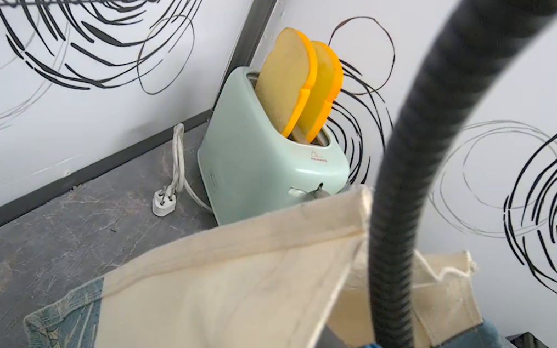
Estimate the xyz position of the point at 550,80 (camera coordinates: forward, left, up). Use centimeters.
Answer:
(59.3, -38.2, 11.9)

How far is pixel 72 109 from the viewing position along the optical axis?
1.464 feet

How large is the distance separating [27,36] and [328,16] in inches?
19.12

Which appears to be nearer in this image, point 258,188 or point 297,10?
point 258,188

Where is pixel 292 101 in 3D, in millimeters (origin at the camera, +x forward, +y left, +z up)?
(466, -14, 80)

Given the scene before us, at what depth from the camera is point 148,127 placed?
607mm

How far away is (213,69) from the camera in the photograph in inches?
27.68

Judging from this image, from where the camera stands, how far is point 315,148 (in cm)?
46.6

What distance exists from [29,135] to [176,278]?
0.388m

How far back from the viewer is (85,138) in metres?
0.488

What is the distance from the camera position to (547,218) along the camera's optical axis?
2.126 ft

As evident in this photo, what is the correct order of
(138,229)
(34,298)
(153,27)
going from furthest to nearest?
1. (153,27)
2. (138,229)
3. (34,298)

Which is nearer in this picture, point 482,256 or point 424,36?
point 424,36

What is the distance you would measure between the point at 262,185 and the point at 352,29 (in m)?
0.362

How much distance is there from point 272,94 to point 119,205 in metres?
0.245

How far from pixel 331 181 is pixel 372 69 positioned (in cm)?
30.6

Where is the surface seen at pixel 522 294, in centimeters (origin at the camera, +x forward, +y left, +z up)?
(70.1, -43.7, -21.0)

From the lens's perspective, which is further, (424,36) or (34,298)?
(424,36)

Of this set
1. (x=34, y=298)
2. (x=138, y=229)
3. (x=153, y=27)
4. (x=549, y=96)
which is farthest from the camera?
(x=549, y=96)

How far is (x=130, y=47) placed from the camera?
0.485 meters

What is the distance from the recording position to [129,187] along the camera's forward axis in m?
0.501

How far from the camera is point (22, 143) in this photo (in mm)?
403

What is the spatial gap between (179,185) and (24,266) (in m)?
0.217
